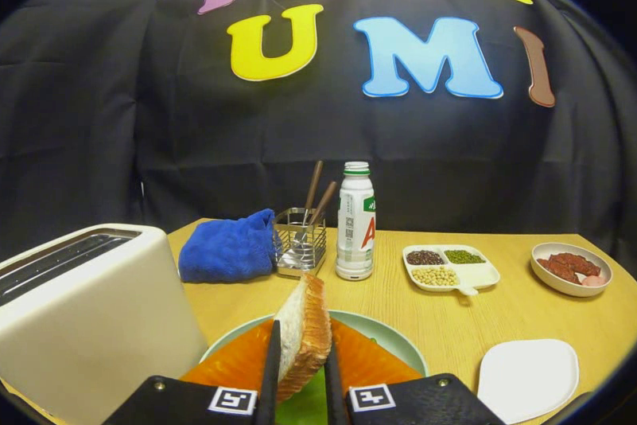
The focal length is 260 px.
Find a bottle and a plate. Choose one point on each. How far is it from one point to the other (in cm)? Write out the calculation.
Bottle: at (355, 220), depth ≈ 37.8 cm
Plate: at (397, 336), depth ≈ 22.7 cm
Offset in the image plane ≈ 13.4 cm
Depth offset = 37.8 - 22.7 = 15.1 cm
Total distance = √(offset in the image plane² + depth offset²) = √(13.4² + 15.1²) = 20.2 cm
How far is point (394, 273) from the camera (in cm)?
42.2
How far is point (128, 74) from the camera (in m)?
0.722
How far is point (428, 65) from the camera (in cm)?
47.4
